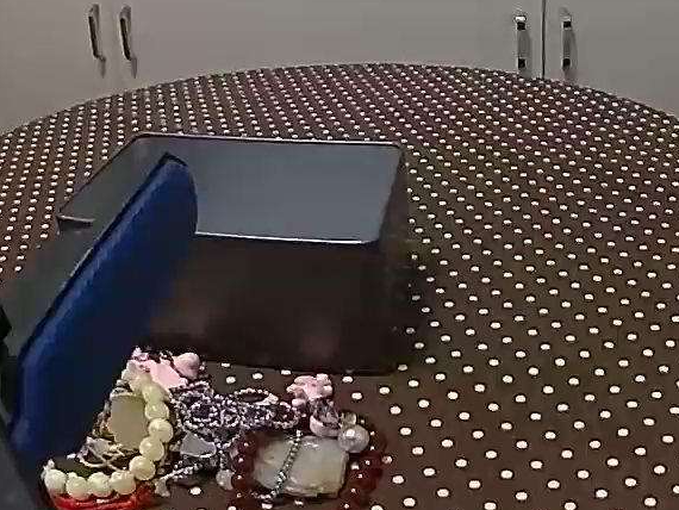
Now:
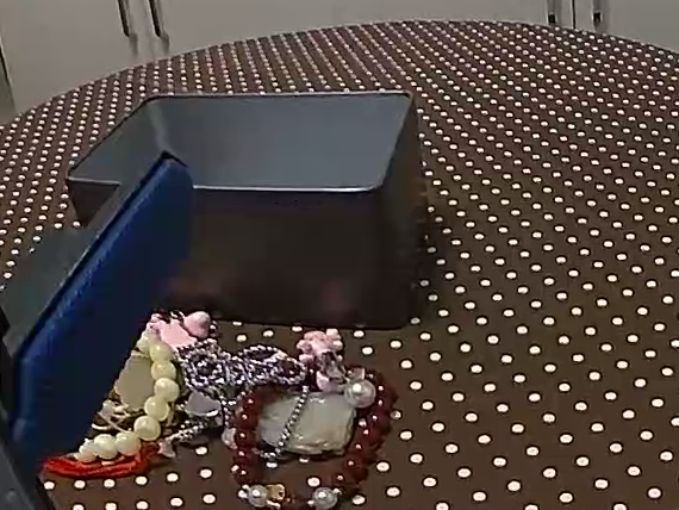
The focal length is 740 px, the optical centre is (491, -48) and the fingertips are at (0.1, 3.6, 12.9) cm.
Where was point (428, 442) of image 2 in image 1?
[420, 487]
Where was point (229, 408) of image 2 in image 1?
[224, 450]
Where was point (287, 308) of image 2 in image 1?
[272, 347]
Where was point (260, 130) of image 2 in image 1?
[251, 174]
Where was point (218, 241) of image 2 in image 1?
[203, 275]
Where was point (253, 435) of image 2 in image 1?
[249, 477]
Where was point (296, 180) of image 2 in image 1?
[290, 230]
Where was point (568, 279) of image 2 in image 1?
[551, 330]
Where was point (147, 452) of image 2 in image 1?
[142, 491]
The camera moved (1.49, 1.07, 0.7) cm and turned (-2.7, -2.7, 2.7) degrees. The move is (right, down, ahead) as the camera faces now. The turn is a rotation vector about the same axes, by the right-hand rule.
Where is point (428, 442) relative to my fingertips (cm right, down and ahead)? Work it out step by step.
Same point in image 1: (420, 487)
Lens distortion: large, but it mostly cancels out here
Without the rotation = (420, 487) rotated by (2.7, 2.7, -2.7) degrees = (480, 436)
Disparity in x = 480 − 428 = 52 px
Pixels from centre = 480 − 491 = -11 px
Depth = (focal length × move right − pixels from centre × move ahead) / disparity = (740 × 1.49 − (-11) × 0.7) / 52 = (1102.6 − (-7.7)) / 52 = 1110.3 / 52 = 21.4 cm
Right of the camera ≈ -2.2 cm
Down from the camera ≈ 17.0 cm
Offset = (right, down, depth) − fingertips = (-2.2, 17.0, 21.4) − (0.1, 3.6, 12.9) = (-2.3, 13.4, 8.5) cm
Between the fingers? no
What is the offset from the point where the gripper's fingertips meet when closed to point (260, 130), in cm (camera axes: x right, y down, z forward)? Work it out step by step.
Same point in image 1: (251, 174)
Lens distortion: large, but it mostly cancels out here
Without the rotation = (251, 174) rotated by (2.7, 2.7, -2.7) degrees = (301, 144)
Disparity in x = 301 − 260 = 41 px
Pixels from centre = 301 − 491 = -190 px
Depth = (focal length × move right − pixels from centre × move ahead) / disparity = (740 × 1.49 − (-190) × 0.7) / 41 = (1102.6 − (-133)) / 41 = 1235.6 / 41 = 30.1 cm
Right of the camera ≈ -9.9 cm
Down from the camera ≈ 7.6 cm
Offset = (right, down, depth) − fingertips = (-9.9, 7.6, 30.1) − (0.1, 3.6, 12.9) = (-10.0, 4.0, 17.2) cm
Between the fingers? no
